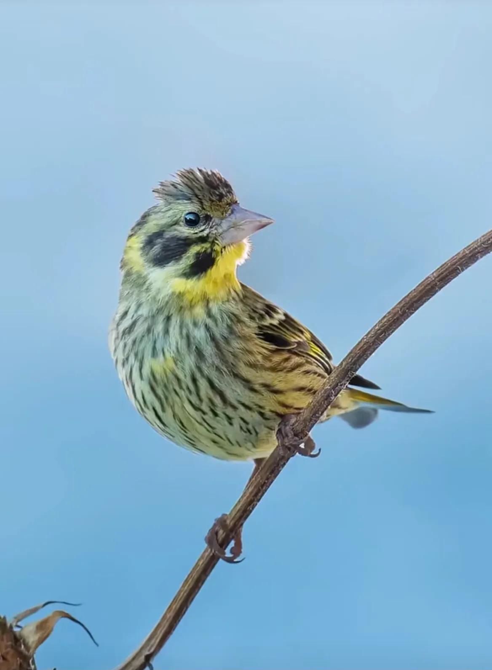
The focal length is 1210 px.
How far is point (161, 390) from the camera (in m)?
0.286
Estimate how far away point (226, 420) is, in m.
0.288
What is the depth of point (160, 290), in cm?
29.1
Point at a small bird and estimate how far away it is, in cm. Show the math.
Position in the image: (214, 332)
Edges: (155, 189), (238, 554)
Size in the image = √((238 - 155)² + (554 - 189)²) = 374 px
Real size ≈ 9.0 cm
Depth = focal length × real size / size in the image = 1210 × 9.0 / 374 = 29.1 cm
